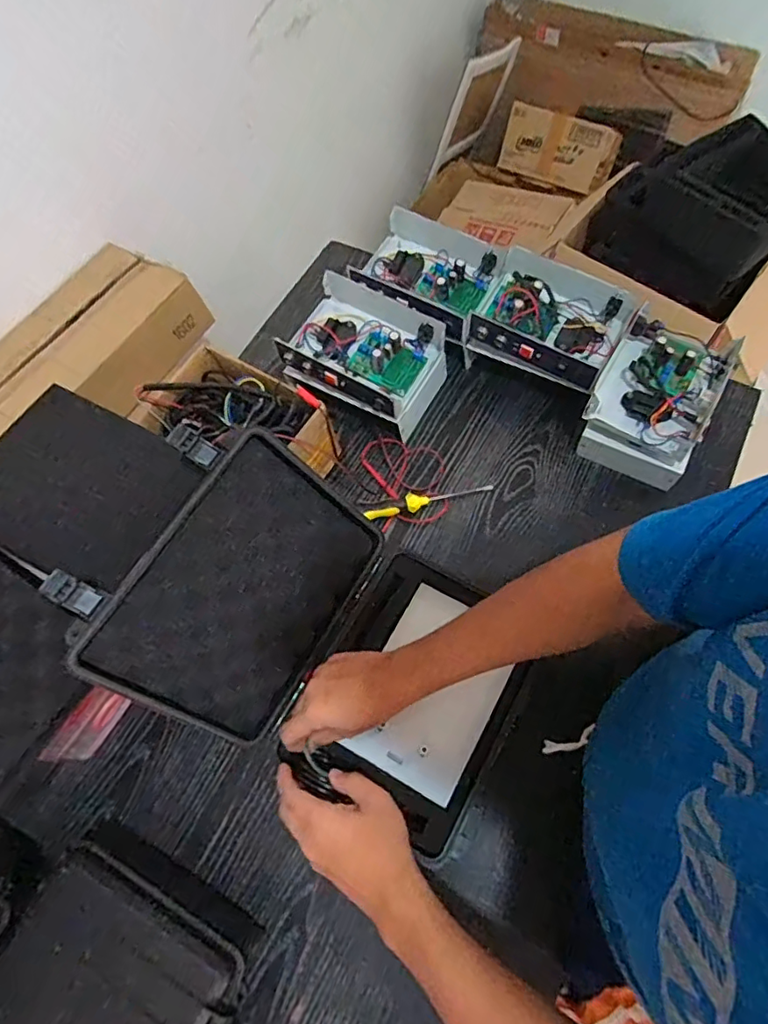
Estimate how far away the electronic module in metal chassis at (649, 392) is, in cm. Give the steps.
Endpoints: (683, 336), (620, 474)
Physical size ≈ 22.0 cm
Size in pixels = √((683 − 620)² + (474 − 336)²) = 152 px
Focal length ≈ 550 px
Depth = focal length × physical size ÷ size in pixels = 550 × 22.0 ÷ 152 = 79.6 cm
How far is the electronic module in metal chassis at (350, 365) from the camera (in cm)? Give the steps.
Endpoints: (276, 340), (420, 420)
Physical size ≈ 25.1 cm
Size in pixels = √((420 − 276)² + (420 − 340)²) = 165 px
Depth = focal length × physical size ÷ size in pixels = 550 × 25.1 ÷ 165 = 83.7 cm
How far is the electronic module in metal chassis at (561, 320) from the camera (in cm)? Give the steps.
Endpoints: (485, 296), (616, 347)
Physical size ≈ 20.9 cm
Size in pixels = √((616 − 485)² + (347 − 296)²) = 141 px
Depth = focal length × physical size ÷ size in pixels = 550 × 20.9 ÷ 141 = 81.5 cm
